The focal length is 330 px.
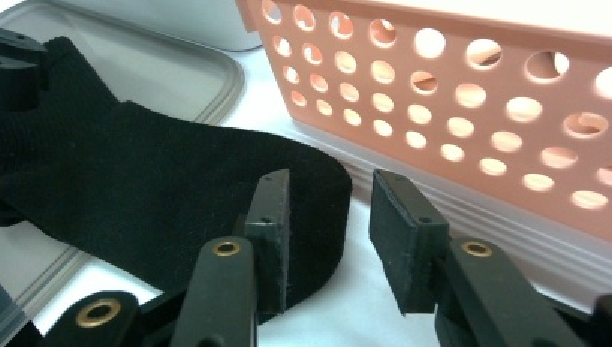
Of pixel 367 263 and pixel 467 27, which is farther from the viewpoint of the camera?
pixel 367 263

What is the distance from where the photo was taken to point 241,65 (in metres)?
0.22

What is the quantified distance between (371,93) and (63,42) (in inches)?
8.76

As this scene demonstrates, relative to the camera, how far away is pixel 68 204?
0.504 feet

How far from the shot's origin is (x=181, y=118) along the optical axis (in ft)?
0.65

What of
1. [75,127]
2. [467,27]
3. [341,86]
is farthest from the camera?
[75,127]

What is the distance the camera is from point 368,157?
159 mm

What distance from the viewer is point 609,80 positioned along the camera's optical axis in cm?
7.6

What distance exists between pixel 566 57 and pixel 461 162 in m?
0.06

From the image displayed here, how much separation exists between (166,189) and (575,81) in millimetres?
148

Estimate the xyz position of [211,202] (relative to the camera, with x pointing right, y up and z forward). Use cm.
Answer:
(-4.0, -1.2, 13.7)

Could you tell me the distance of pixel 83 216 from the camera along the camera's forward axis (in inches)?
5.83

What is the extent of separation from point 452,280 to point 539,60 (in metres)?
0.06

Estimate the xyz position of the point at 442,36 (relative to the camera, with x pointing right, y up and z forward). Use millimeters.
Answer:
(39, 39, 93)

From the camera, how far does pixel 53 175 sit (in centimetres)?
16.5

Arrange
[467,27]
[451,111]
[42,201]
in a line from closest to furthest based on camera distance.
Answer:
[467,27] < [451,111] < [42,201]

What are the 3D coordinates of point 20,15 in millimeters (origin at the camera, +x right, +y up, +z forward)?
(-288, 159, 325)

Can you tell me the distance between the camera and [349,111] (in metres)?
0.14

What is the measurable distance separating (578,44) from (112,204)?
17.4cm

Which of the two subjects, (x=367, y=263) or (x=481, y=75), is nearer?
(x=481, y=75)

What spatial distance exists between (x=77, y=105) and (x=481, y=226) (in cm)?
23.0

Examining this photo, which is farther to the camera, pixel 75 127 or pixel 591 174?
pixel 75 127

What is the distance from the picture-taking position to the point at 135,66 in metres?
0.24
